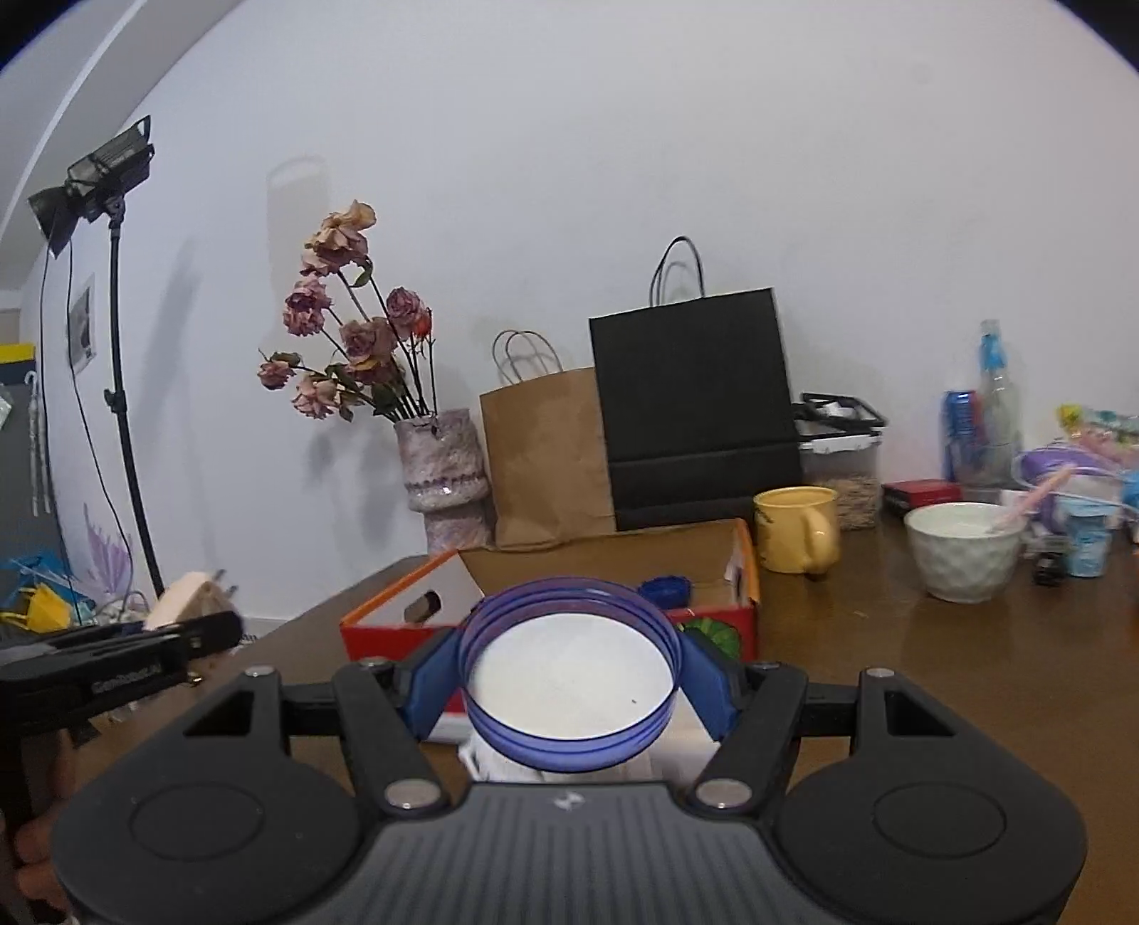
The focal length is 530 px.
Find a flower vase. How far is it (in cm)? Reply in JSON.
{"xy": [441, 454], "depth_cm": 78.4}
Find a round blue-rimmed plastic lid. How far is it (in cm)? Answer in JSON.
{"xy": [516, 605], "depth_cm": 14.6}
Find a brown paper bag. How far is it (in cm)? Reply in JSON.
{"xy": [543, 425], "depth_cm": 77.9}
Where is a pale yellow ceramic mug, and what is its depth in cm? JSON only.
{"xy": [796, 521], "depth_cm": 51.6}
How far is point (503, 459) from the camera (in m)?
0.827
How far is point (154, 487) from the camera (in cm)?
126.8
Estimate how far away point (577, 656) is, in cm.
13.5
